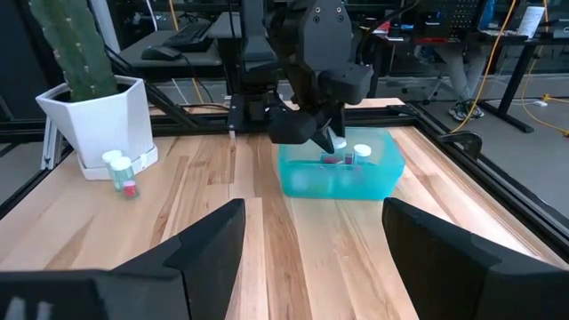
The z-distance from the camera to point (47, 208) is 40.0 centimetres.
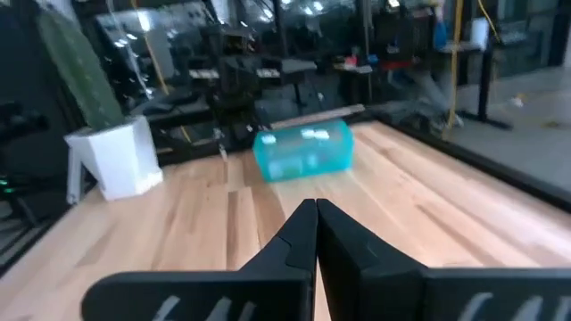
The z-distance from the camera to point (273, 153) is 51.2 centimetres.
